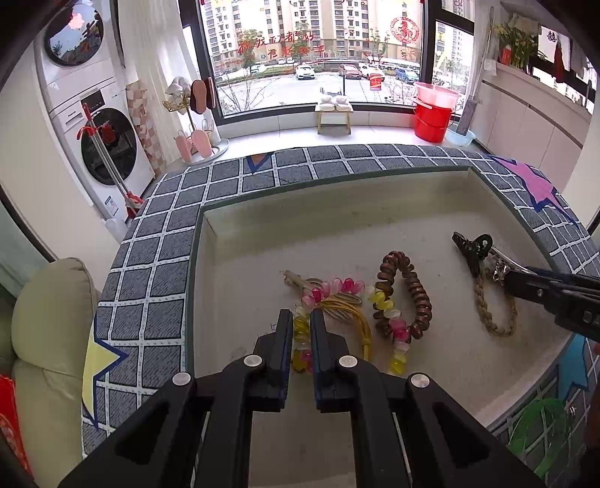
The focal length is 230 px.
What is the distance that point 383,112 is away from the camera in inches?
60.40

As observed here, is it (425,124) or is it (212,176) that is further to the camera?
(425,124)

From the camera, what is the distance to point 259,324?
147 millimetres

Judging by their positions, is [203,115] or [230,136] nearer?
[203,115]

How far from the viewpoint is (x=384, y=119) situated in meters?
1.580

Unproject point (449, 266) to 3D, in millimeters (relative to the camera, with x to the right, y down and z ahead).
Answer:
(119, 8, 160)

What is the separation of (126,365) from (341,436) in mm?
165

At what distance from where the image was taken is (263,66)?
1289 millimetres

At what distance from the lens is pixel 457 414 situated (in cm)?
4.5

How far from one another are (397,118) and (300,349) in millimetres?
2037

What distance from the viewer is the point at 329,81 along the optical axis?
141.8 cm

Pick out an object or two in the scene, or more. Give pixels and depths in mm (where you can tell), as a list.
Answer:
- red bucket (432, 120): 1303 mm
- brown coil hair tie (412, 293)
- small wooden stool (335, 112): 1409 mm
- bead bracelet (348, 289)
- tray (240, 262): 180 mm

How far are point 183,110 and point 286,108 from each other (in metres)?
0.783

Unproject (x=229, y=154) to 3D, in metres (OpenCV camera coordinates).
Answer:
(-0.523, -0.733, 1.484)

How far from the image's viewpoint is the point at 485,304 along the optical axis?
130 mm

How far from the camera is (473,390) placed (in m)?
0.100

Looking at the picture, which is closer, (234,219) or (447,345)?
(447,345)

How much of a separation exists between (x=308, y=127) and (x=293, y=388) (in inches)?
74.69
